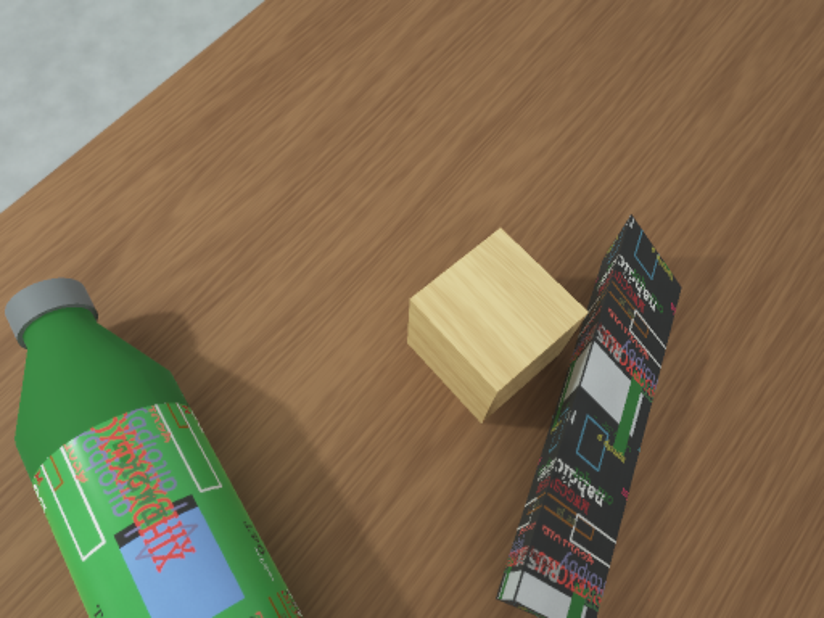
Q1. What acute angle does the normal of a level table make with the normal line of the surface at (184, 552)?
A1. ~21 deg

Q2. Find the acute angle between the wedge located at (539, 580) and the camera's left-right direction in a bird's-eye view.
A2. ~68 deg

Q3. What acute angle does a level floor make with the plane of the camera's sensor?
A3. ~23 deg

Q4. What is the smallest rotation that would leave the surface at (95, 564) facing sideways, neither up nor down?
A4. ~60 deg

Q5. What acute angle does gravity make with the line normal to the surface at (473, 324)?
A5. ~0 deg

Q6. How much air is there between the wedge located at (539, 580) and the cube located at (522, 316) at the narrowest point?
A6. ~0.5 cm

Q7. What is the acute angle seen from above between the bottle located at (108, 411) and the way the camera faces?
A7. ~37 deg

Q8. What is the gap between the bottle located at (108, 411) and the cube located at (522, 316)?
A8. ~8.9 cm

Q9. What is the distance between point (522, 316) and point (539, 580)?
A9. ~9.2 cm

